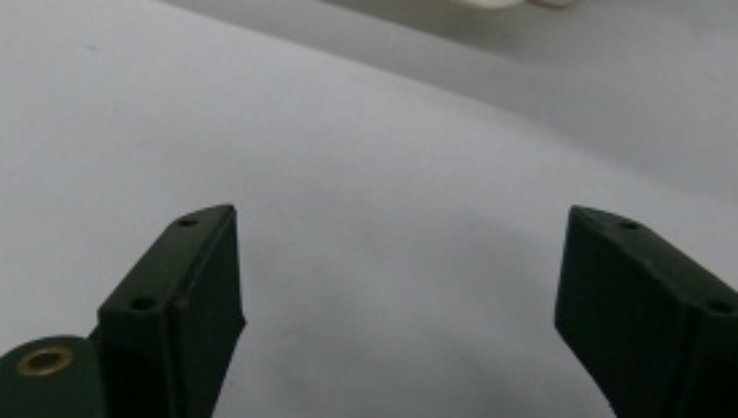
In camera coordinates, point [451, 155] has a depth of 148 mm.
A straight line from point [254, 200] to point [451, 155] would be 50 mm long.
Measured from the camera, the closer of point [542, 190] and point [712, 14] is point [542, 190].
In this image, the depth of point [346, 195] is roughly 140 mm.
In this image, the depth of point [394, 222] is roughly 138 mm.
